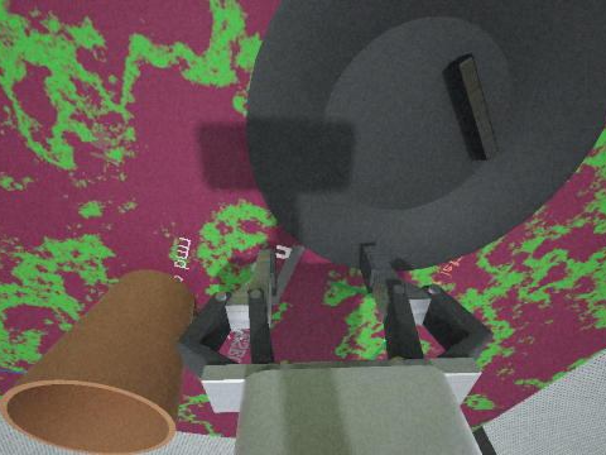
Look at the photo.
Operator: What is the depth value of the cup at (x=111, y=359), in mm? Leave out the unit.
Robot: 117
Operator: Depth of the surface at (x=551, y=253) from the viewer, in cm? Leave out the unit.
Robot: 18
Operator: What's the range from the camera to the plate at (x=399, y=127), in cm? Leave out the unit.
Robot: 13
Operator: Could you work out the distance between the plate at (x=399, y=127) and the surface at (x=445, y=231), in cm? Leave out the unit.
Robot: 6
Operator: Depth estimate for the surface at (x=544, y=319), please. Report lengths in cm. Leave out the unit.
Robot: 22
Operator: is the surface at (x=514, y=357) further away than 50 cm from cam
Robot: No
